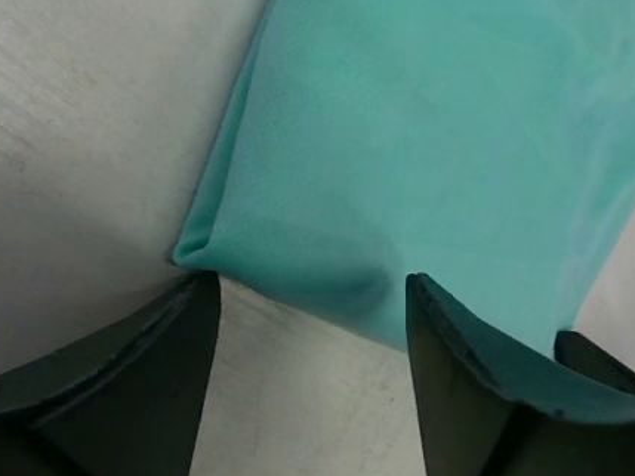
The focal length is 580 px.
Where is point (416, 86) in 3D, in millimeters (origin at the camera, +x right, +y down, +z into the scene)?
(32, -48, 183)

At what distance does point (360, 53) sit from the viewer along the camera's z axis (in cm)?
16.4

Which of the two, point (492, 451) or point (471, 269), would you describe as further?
point (471, 269)

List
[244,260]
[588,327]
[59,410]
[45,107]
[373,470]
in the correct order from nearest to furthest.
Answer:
1. [59,410]
2. [45,107]
3. [244,260]
4. [373,470]
5. [588,327]

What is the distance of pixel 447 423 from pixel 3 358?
91mm

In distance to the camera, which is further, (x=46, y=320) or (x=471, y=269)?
(x=471, y=269)

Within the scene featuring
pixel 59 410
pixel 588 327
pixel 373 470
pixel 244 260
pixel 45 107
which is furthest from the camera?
pixel 588 327

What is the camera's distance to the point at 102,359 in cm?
8.8

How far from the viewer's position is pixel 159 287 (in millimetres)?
144

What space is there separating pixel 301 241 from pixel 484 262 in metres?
0.096

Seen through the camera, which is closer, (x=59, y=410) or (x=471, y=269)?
(x=59, y=410)

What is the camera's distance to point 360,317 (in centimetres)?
18.8

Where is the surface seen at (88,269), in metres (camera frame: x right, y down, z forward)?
(-0.051, 0.007, 0.132)

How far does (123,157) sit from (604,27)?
0.224 meters

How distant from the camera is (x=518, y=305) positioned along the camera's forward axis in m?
0.252

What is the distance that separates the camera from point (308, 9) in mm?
150

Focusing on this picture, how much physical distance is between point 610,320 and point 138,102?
32.1 cm

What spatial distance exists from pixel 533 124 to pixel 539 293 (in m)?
0.078

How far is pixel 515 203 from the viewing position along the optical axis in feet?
0.772

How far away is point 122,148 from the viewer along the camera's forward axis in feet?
0.431

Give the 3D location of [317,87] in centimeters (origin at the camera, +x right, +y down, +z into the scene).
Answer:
(0.0, -4.1, 15.6)

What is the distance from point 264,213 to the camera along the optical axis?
153 millimetres

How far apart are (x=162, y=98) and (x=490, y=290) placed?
0.155m
